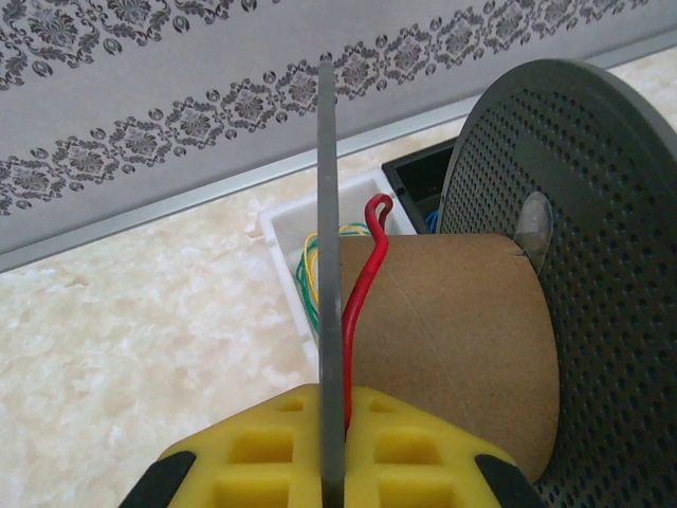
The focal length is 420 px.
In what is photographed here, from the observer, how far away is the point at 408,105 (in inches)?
20.20

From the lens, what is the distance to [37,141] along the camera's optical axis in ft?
1.290

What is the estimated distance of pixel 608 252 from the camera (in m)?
0.090

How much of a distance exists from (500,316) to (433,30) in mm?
412

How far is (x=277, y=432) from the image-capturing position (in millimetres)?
73

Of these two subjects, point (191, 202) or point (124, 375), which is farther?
point (191, 202)

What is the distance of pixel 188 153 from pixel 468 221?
0.383 m

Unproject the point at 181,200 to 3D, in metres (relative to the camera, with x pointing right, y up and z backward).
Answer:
(-0.182, 0.069, -0.504)

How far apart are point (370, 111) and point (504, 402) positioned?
448mm

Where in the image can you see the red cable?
(360, 286)

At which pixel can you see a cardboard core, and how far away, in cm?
[455,339], 11.1 cm

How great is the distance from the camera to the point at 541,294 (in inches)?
4.55

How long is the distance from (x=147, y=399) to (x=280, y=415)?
373 millimetres

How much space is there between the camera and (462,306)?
0.115 m

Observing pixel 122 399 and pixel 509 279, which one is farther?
pixel 122 399

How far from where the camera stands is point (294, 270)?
1.354 ft

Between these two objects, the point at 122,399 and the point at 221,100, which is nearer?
the point at 122,399

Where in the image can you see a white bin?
(277, 228)

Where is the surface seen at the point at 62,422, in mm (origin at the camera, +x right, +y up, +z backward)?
(-256, -158, -392)

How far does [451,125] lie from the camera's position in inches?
19.59
